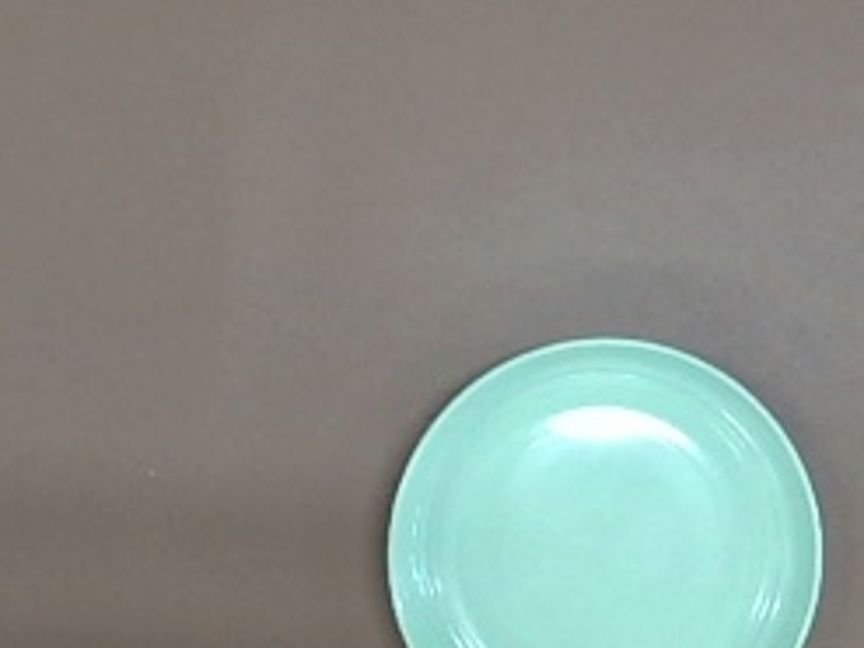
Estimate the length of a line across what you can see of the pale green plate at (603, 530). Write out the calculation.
True size ≈ 19.7 cm
Edge pixels: (390, 556), (820, 556)
Size in pixels = 820 - 390 = 430 px
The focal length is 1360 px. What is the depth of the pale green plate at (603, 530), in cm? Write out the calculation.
Depth = focal length * true size / size in pixels = 1360 * 19.7 / 430 = 62.3 cm
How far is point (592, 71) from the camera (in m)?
0.643
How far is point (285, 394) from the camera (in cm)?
63.9
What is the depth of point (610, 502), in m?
0.636
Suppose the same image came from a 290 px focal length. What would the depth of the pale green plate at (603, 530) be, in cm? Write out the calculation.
Depth = focal length * true size / size in pixels = 290 * 19.7 / 430 = 13.3 cm
